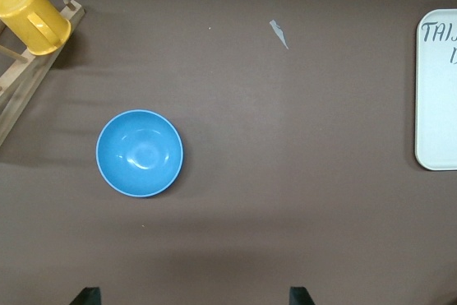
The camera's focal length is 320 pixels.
The side offset from the fingertips to the blue bowl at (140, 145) works out to 11.7 cm left.
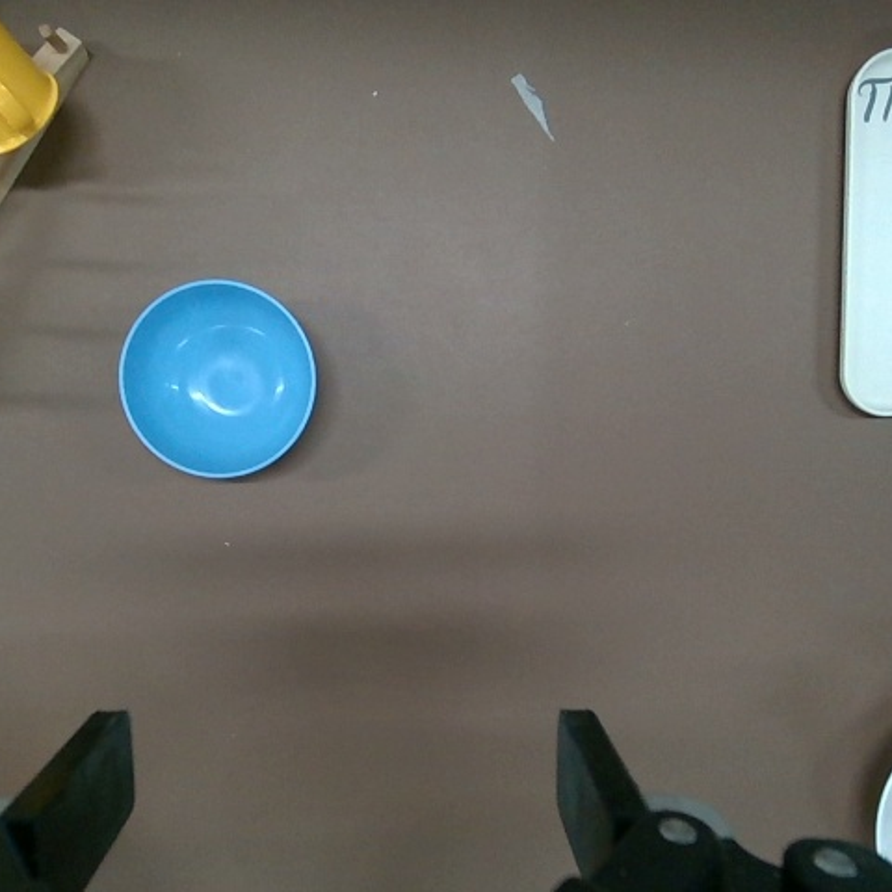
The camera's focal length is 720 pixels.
The side offset from the fingertips to the blue bowl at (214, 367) works out to 12.2 cm left.
